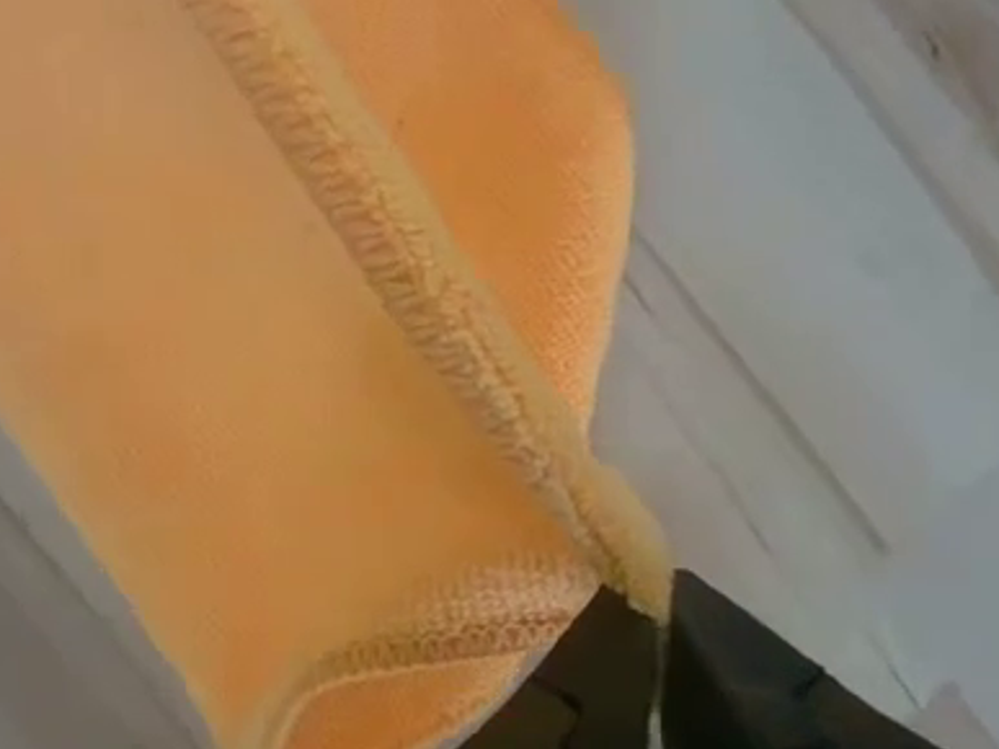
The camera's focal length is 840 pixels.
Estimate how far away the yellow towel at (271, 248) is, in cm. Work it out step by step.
Physical size ~ 15.3 cm
Edge pixels: (10, 428), (578, 38)
Apparent size = sqrt((578 - 10)**2 + (428 - 38)**2) = 689 px
Distance from the camera = focal length * physical size / apparent size = 840 * 15.3 / 689 = 18.7 cm
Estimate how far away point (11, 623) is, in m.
0.184
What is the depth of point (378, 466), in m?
0.175
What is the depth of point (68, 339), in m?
0.182
